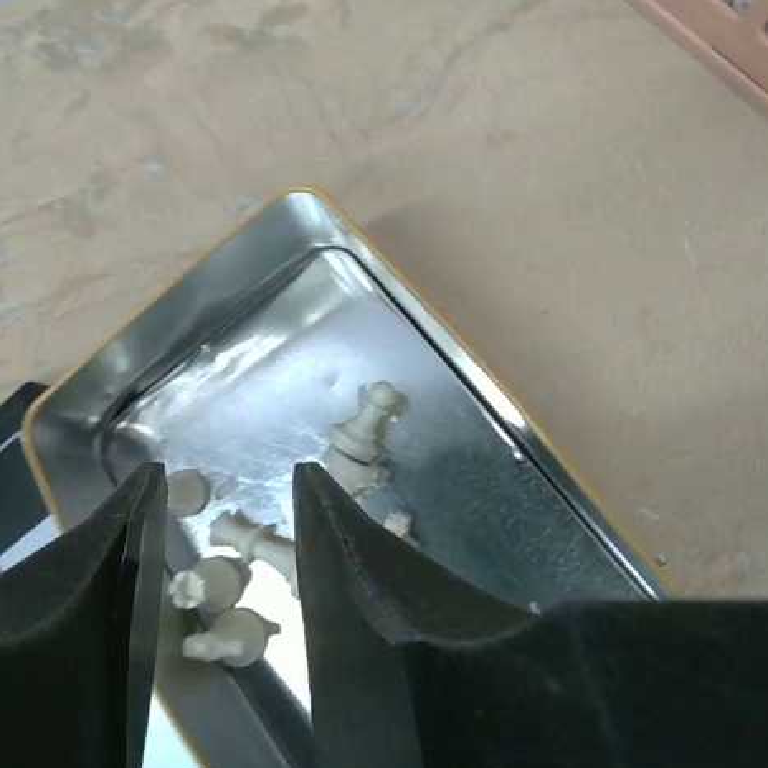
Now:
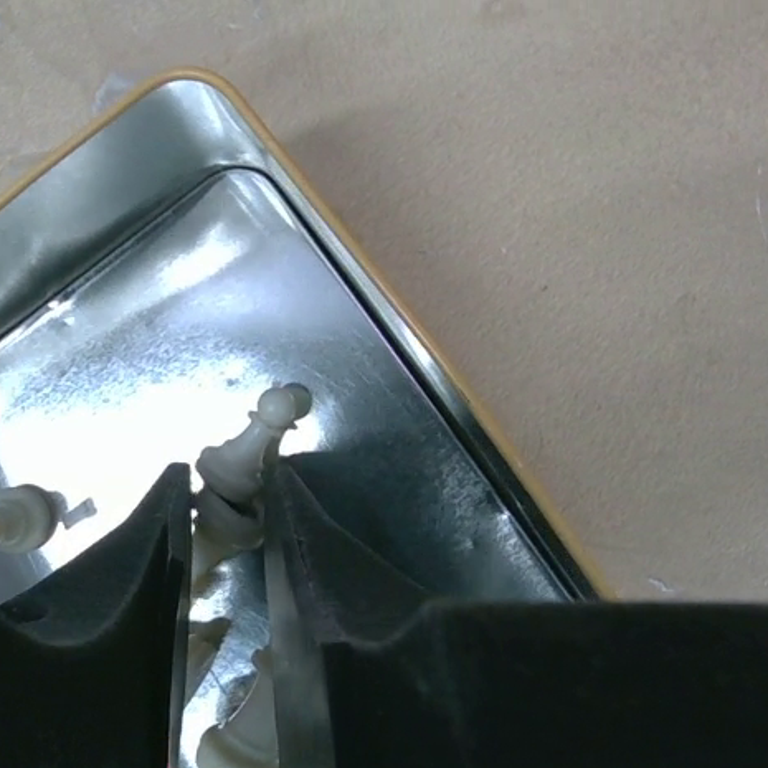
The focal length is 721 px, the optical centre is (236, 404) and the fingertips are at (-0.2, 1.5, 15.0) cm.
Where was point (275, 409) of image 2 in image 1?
[381, 395]
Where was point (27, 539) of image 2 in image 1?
[190, 504]
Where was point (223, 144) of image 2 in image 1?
[320, 233]
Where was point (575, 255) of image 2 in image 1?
[564, 288]
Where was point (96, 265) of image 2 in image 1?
[234, 319]
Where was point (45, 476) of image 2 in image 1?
[203, 462]
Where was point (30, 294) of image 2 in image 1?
[191, 339]
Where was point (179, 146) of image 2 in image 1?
[289, 236]
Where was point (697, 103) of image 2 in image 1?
[637, 183]
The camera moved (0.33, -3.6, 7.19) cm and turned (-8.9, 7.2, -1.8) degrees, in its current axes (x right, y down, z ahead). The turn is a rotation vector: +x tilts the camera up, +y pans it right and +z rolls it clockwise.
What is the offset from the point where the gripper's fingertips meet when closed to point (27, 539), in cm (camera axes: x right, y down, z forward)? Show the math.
In image 1: (190, 504)
Lens distortion: small
With the camera's turn undone = (190, 504) rotated by (8.9, -7.2, 1.8) degrees = (97, 389)
Shift in y = 389 - 539 = -150 px
Pixels from centre = 389 - 404 = -15 px
Depth = (focal length × move down - pixels from centre × move ahead) / shift = (721 × (-3.6) - (-15) × 7.19) / (-150) = (-2595.6 - (-107.85)) / (-150) = -2487.75 / (-150) = 16.6 cm
Right of the camera = (x - centre x) × depth / focal length = (27 - 236) × 16.6 / 721 = -4.8 cm
Down from the camera = (y - centre y) × depth / focal length = (539 - 404) × 16.6 / 721 = 3.1 cm
Offset = (right, down, depth) - fingertips = (-4.8, 3.1, 16.6) - (-0.2, 1.5, 15.0) = (-4.6, 1.6, 1.6) cm
Between the fingers? no
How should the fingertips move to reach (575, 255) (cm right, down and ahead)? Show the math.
In image 1: (564, 288)
Lens distortion: small
With the camera's turn undone = (564, 288) rotated by (8.9, -7.2, 1.8) degrees = (475, 187)
Shift in x = 475 - 575 = -100 px
Pixels from centre = 475 - 236 = 239 px
Depth = (focal length × move right - pixels from centre × move ahead) / shift = (721 × 0.33 - 239 × 7.19) / (-100) = (237.93 - 1718.41) / (-100) = -1480.48 / (-100) = 14.8 cm
Right of the camera = (x - centre x) × depth / focal length = (575 - 236) × 14.8 / 721 = 7.0 cm
Down from the camera = (y - centre y) × depth / focal length = (255 - 404) × 14.8 / 721 = -3.1 cm
Offset = (right, down, depth) - fingertips = (7.0, -3.1, 14.8) - (-0.2, 1.5, 15.0) = (7.2, -4.6, -0.2) cm
Between the fingers? no
